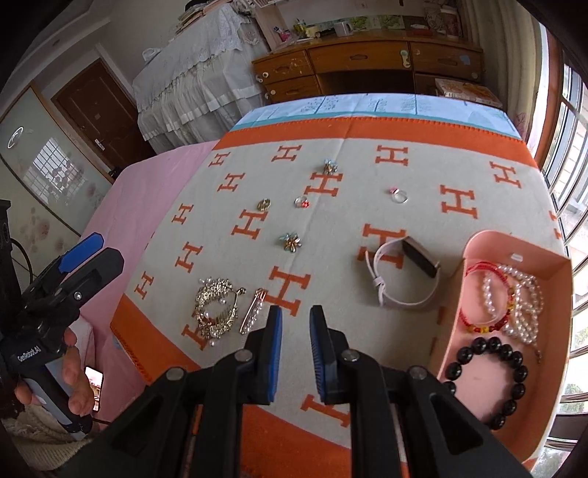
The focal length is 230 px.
**Camera-to-spot at pixel column 310, row 217 range? Report lengths in cm. Reply in plain English.**
26.5 cm or so.

**Which is nearest the camera out of the spot at pixel column 401, row 305 and the spot at pixel column 296, row 312? Reply in plain English.**
The spot at pixel column 401, row 305 is in front.

**State how much farther from the camera the spot at pixel column 266, row 275 is than the white watch at column 406, row 278. Report lengths in cm. Reply in plain English.**
About 5.7 cm further away.

